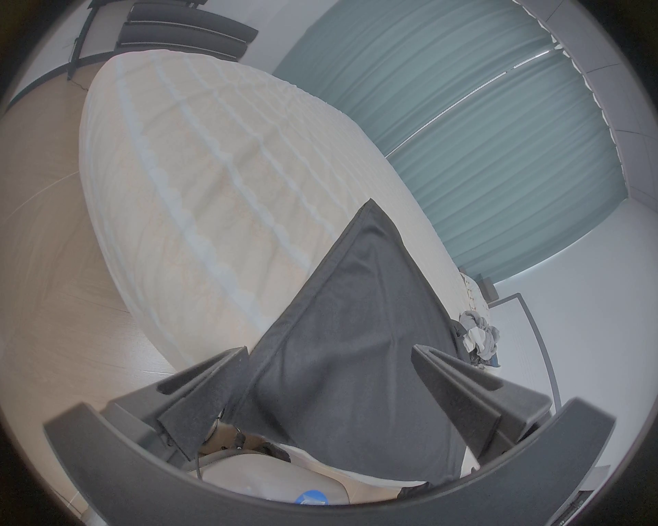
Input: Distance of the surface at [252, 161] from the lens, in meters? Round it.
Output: Roughly 0.20 meters.
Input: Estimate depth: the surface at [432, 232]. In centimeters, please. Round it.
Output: Around 108 centimeters.
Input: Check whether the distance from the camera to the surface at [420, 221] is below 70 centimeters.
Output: Nope.
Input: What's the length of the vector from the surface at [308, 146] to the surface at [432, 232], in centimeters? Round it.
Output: They're about 105 centimeters apart.
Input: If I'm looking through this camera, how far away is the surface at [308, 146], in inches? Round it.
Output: 13 inches from the camera.
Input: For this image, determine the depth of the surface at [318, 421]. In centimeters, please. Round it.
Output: Maybe 12 centimeters.
